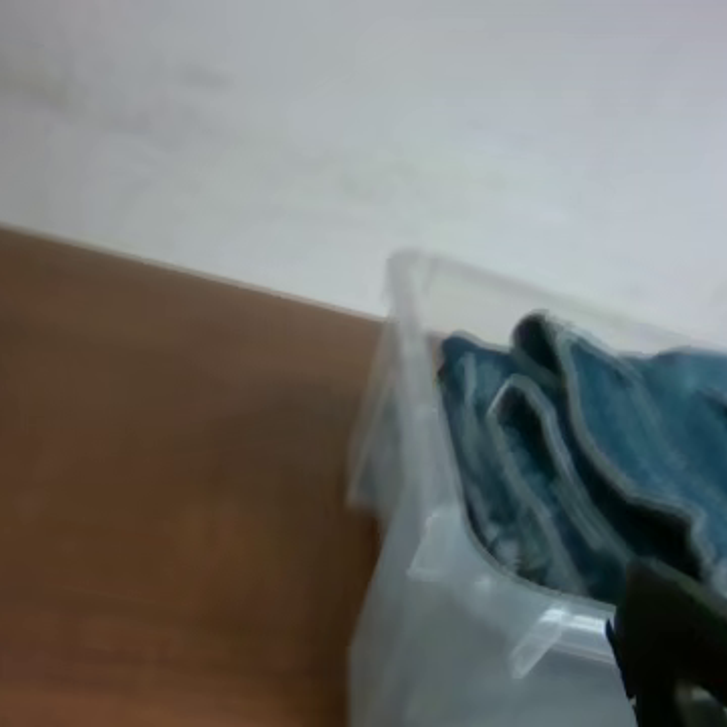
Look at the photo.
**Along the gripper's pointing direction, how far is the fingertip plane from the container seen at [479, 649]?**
about 6.6 cm

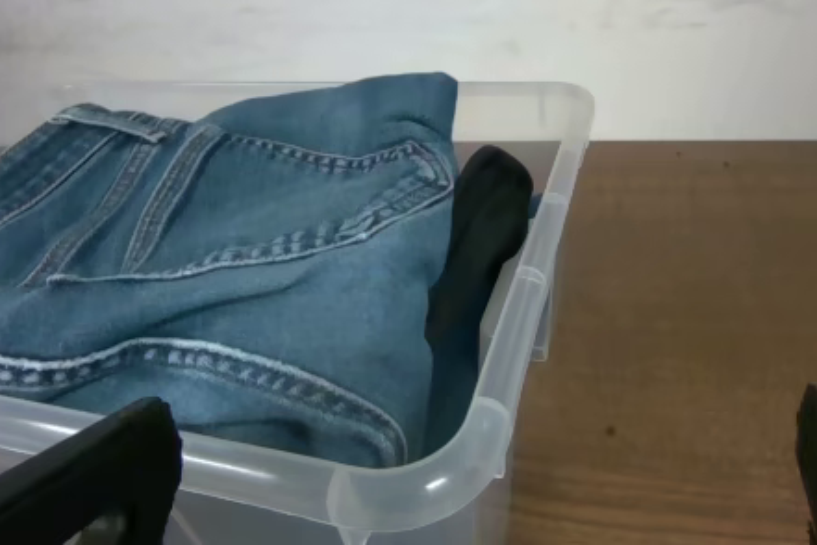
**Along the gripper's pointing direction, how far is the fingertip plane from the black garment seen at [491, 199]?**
about 18.1 cm

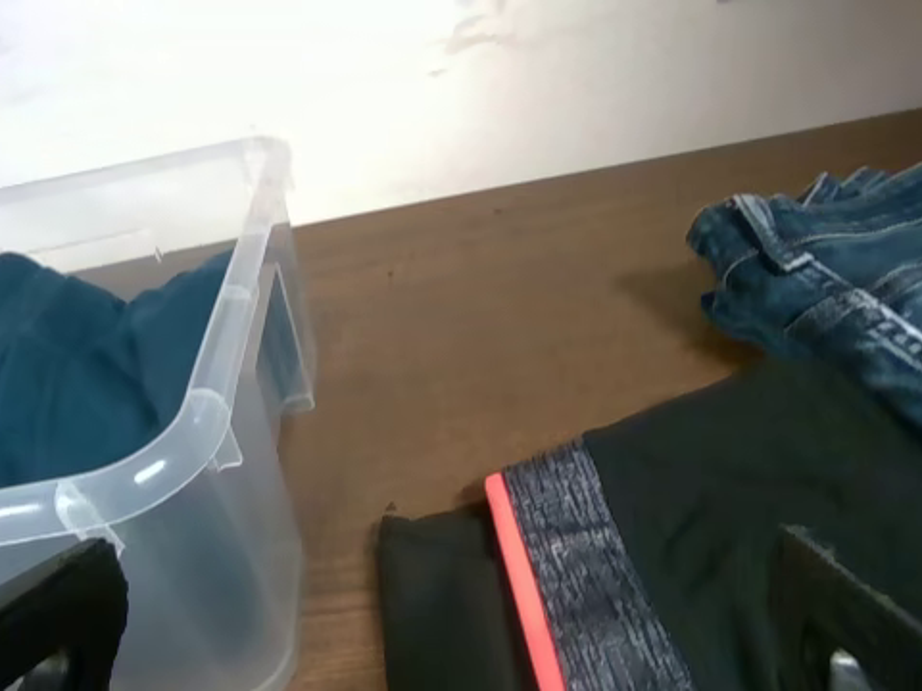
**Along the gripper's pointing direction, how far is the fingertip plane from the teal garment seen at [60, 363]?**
about 19.2 cm

